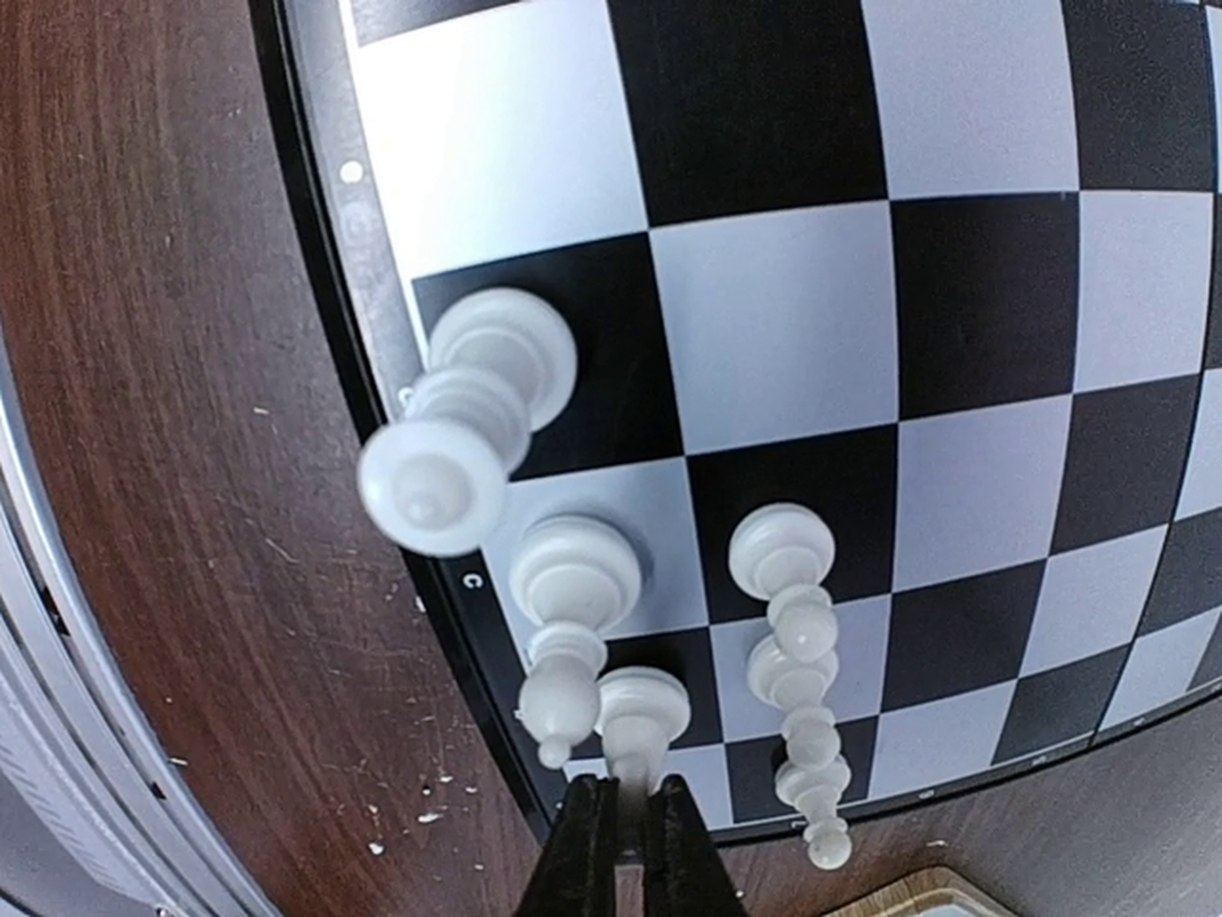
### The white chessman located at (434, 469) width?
1.2 centimetres

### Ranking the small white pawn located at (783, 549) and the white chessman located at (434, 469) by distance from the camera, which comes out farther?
The small white pawn

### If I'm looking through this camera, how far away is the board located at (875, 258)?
7.7 centimetres

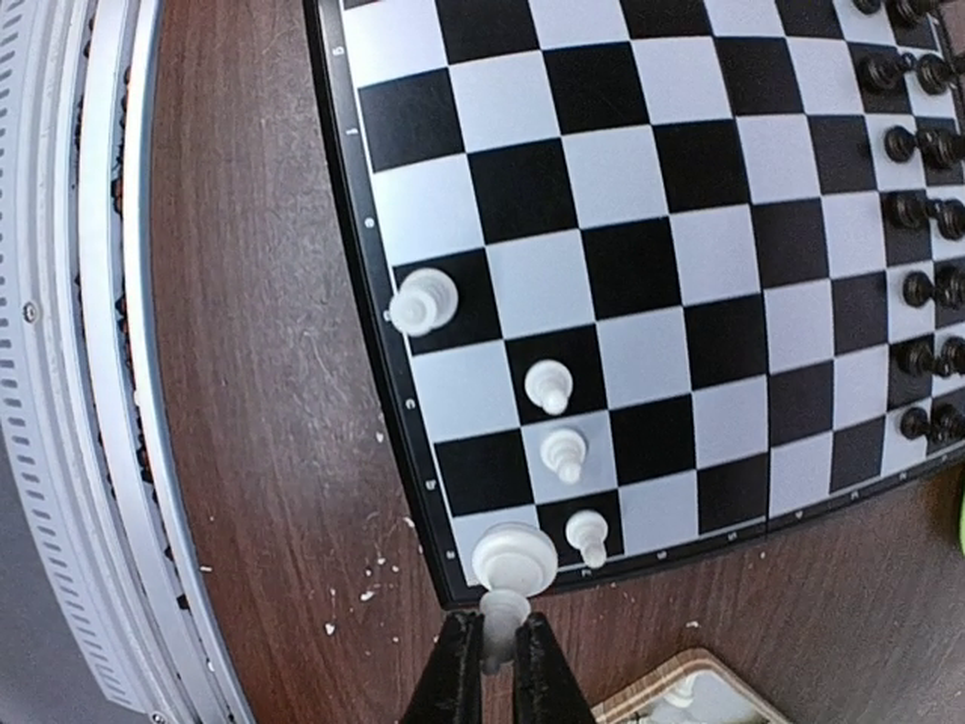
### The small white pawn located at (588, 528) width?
1.4 centimetres

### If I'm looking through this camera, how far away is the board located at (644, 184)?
15.8 centimetres

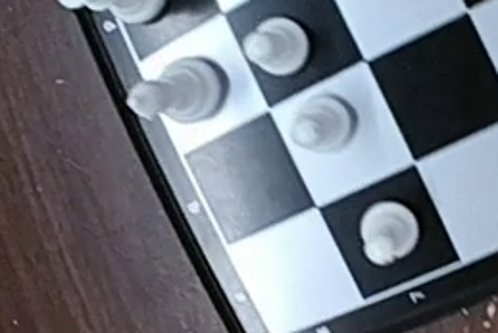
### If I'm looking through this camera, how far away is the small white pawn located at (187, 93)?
18.0 centimetres

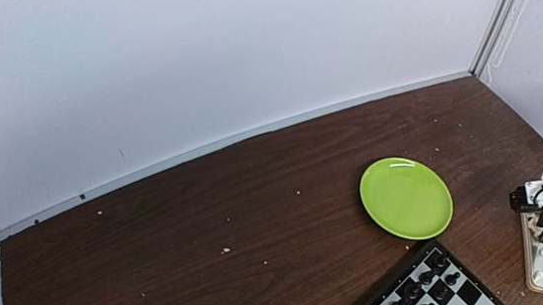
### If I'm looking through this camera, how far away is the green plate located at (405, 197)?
50.1 centimetres

